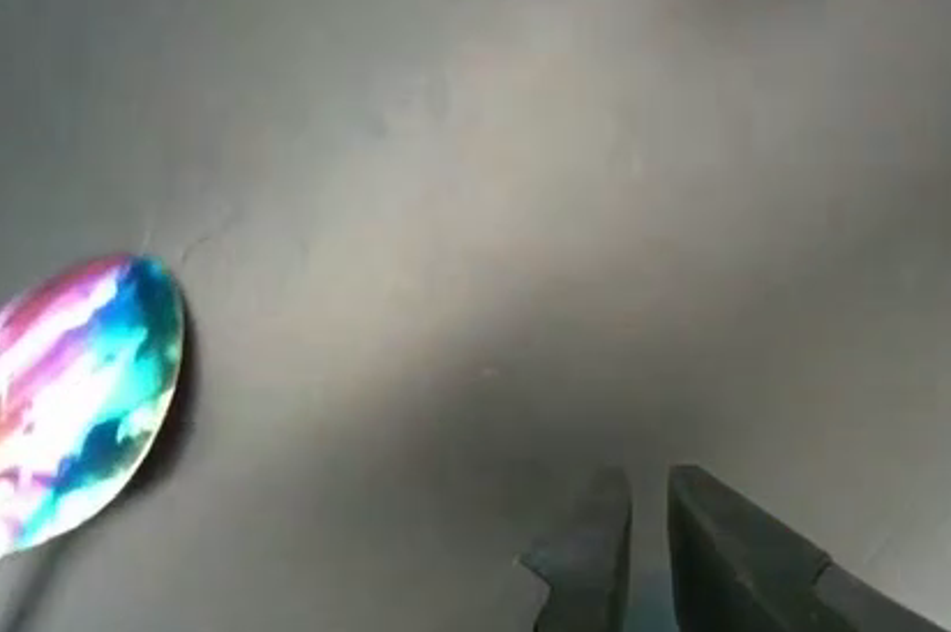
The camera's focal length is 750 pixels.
What is the projected distance from the fingertips to the iridescent spoon at x=49, y=414 along the approach direction? Use cm. Round it. Digits only.
5
Say whether the iridescent spoon at x=49, y=414 is left of the gripper. (Y/N)
Y
